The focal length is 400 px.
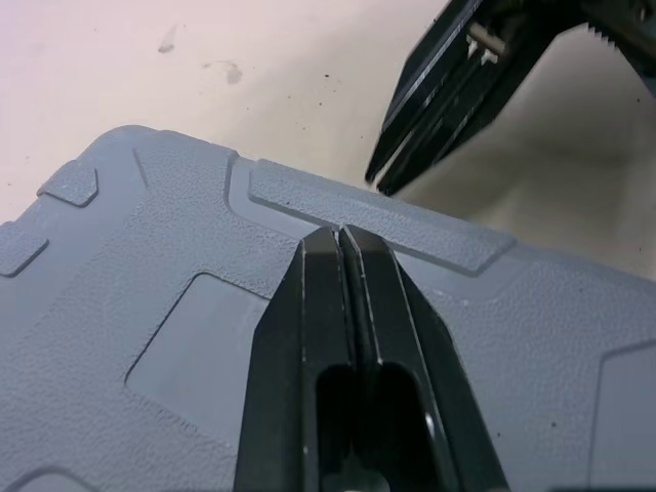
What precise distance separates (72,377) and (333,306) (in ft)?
0.218

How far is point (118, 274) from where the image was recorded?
10.6 cm

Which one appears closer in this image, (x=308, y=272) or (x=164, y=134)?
(x=308, y=272)

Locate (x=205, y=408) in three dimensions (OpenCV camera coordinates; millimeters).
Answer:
(-26, 34, 83)

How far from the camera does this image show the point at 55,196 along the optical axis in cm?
12.5

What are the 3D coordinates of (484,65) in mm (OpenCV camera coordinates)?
(48, -56, 124)

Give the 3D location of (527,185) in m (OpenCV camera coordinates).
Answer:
(0.078, -0.024, 0.157)

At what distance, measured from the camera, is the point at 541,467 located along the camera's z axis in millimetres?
73

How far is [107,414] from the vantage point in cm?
8.4

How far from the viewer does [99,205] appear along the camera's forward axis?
12.1 centimetres

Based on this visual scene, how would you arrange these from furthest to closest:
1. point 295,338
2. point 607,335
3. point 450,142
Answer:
point 450,142
point 607,335
point 295,338

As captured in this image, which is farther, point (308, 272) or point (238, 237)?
point (238, 237)

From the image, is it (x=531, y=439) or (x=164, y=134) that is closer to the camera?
(x=531, y=439)

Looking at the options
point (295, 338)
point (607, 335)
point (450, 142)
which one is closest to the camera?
point (295, 338)

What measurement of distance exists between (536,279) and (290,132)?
14.0cm

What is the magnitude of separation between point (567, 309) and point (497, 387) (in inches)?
0.98

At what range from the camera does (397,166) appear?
140mm

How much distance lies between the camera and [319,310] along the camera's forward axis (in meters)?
0.064

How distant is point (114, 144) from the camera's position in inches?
5.40

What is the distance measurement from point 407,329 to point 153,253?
0.251 feet

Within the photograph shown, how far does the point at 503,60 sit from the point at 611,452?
10.6 centimetres

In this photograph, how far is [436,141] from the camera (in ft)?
0.423

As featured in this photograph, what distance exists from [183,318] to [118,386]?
2.0cm
